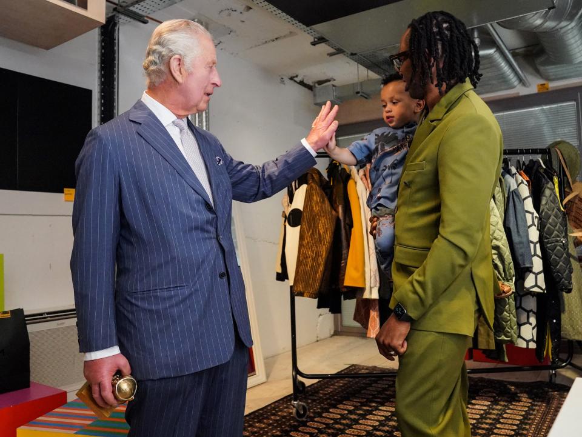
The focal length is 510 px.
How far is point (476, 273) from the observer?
1.32 m

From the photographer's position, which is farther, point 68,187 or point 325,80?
point 325,80

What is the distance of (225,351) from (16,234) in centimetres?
201

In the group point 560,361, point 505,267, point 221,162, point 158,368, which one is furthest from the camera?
point 560,361

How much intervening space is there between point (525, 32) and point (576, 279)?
2.09 m

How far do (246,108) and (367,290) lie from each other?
7.88ft

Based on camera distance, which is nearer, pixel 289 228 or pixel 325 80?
pixel 289 228

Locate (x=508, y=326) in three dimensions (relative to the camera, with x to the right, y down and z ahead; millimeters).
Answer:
(1134, 565, 2646)

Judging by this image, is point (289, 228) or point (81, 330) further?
point (289, 228)

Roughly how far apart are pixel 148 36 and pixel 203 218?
2.73 metres

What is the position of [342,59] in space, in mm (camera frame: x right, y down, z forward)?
(460, -1433, 4570)

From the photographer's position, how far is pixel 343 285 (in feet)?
9.48

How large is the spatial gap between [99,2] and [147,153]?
5.46 feet

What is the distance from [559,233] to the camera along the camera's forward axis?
116 inches

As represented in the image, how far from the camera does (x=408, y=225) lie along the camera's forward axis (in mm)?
1365

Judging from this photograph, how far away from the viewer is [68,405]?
2117 mm

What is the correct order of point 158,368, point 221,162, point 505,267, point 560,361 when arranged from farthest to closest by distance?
point 560,361, point 505,267, point 221,162, point 158,368

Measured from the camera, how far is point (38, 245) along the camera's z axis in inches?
115

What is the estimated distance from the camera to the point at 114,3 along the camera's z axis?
330cm

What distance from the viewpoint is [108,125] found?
1364mm

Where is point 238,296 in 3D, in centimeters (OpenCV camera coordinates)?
(-15, 22, 145)

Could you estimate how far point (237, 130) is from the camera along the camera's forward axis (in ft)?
14.6

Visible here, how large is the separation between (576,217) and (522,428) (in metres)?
1.50
